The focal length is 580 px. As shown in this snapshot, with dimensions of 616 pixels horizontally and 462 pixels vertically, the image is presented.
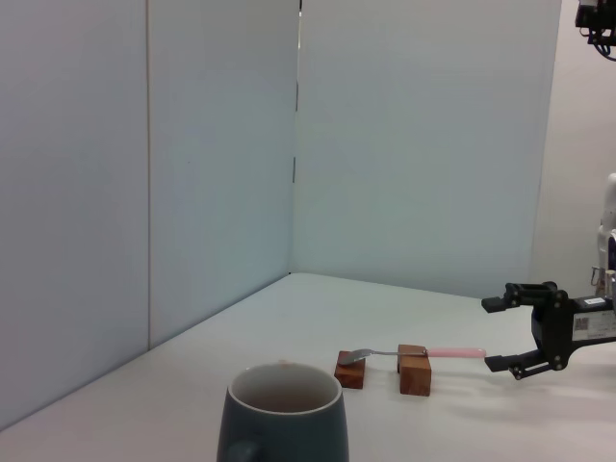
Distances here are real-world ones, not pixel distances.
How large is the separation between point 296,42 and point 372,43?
12.8cm

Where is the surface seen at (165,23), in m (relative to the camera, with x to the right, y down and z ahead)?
(-0.150, -0.232, 0.651)

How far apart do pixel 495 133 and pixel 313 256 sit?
368 mm

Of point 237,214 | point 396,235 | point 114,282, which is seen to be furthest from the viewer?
point 396,235

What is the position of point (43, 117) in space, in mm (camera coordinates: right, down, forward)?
(-220, -99, 505)

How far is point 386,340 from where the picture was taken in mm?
741

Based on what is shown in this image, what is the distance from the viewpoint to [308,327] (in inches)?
30.55

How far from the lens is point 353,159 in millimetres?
1005

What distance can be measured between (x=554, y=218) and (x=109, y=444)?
9.061 feet

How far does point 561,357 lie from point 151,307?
0.441 metres

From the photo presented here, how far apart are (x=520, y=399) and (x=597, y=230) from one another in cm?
252.8

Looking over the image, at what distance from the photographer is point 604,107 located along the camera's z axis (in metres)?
2.757

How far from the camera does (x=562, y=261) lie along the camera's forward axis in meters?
2.875

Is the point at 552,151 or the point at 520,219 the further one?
the point at 552,151

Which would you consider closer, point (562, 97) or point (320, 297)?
point (320, 297)

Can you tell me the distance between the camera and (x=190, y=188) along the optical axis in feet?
2.387

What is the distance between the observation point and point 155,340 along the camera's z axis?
690 mm

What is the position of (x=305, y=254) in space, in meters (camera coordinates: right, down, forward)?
(0.007, 0.038, 1.058)

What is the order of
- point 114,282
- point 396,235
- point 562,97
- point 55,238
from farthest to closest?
point 562,97 > point 396,235 > point 114,282 > point 55,238

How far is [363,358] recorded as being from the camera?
0.630 metres

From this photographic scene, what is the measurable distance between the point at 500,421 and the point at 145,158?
447 millimetres

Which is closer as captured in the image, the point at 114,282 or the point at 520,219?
the point at 114,282

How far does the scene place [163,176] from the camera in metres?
0.673
